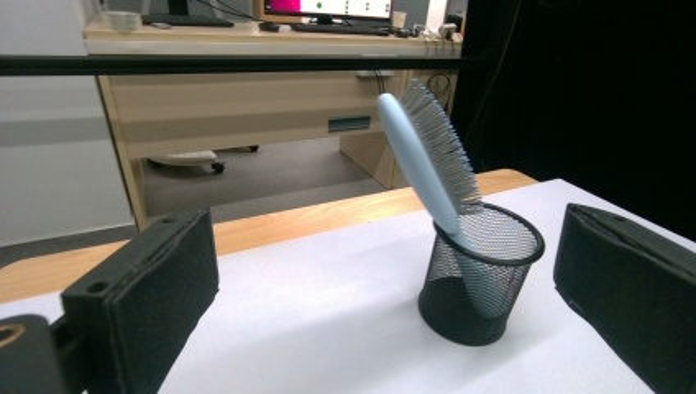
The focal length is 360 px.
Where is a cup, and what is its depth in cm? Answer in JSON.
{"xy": [475, 279], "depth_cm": 27.6}
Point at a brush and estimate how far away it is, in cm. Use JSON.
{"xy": [419, 130], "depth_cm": 22.7}
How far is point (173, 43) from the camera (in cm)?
109.9
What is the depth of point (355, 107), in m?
1.581
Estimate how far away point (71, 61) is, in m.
0.809
